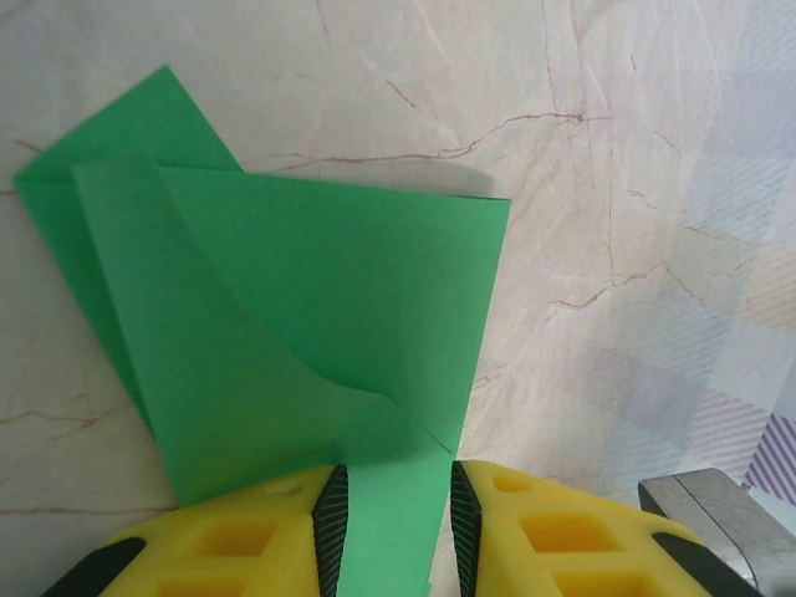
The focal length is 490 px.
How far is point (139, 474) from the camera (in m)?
0.067
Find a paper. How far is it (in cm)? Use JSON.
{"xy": [289, 323], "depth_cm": 7.3}
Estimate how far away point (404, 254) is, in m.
0.083
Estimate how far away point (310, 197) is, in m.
0.068
